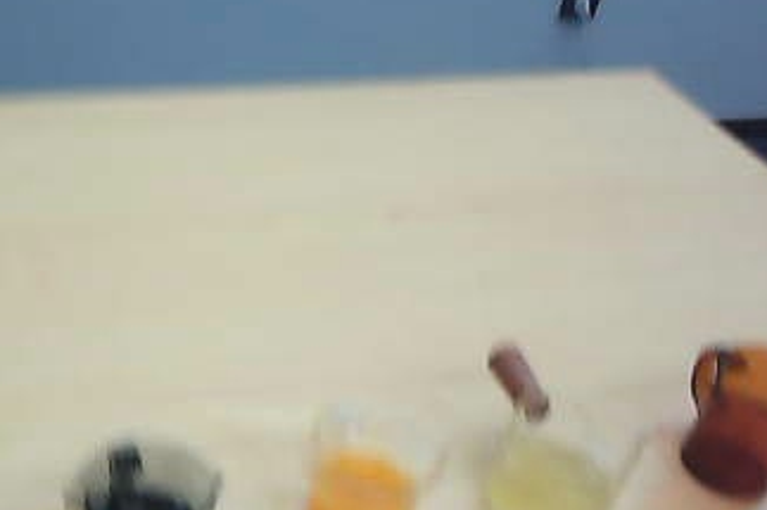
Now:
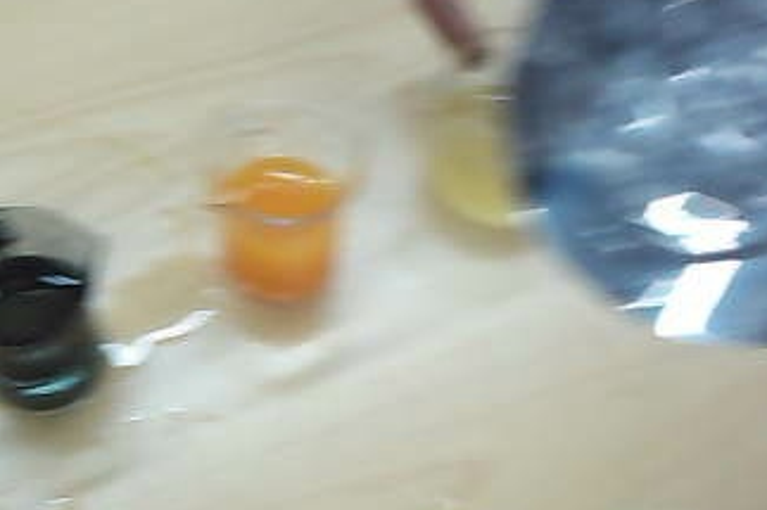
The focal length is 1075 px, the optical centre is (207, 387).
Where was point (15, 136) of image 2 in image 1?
[140, 409]
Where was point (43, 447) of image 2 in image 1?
out of view
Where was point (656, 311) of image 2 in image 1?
moved
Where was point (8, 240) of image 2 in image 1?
[139, 470]
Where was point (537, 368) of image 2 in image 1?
out of view
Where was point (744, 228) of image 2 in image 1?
moved
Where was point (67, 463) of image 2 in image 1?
out of view
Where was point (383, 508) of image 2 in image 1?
out of view
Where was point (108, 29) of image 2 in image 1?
[226, 346]
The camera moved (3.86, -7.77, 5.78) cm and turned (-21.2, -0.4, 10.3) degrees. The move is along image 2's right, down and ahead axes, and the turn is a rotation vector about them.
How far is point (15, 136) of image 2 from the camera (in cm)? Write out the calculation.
Match in image 1: (140, 409)
Lens distortion: small
Corrected for the turn = (140, 409) rotated by (21.2, 0.4, -10.3) degrees = (111, 10)
Disparity in y = 10 - 136 = -126 px
Pixels from centre = 10 - 387 = -377 px
Depth = (focal length * move down - pixels from centre * move ahead) / disparity = (1075 * (-7.77) - (-377) * 5.78) / (-126) = (-8352.75 - (-2179.06)) / (-126) = -6173.69 / (-126) = 49.0 cm
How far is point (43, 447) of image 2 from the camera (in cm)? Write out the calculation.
Match in image 1: out of view, so can't triangulate
Depth by eye: about 41.7 cm
